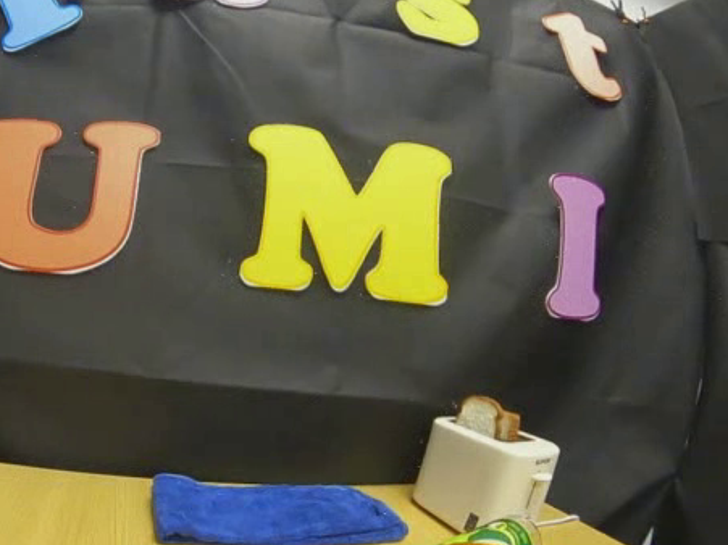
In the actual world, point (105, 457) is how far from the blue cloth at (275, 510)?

Estimated: 27.7cm.

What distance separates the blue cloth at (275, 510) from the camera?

59.6cm from the camera.

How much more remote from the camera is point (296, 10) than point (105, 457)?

Estimated 25.6cm.

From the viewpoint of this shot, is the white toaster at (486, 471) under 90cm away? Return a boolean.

True

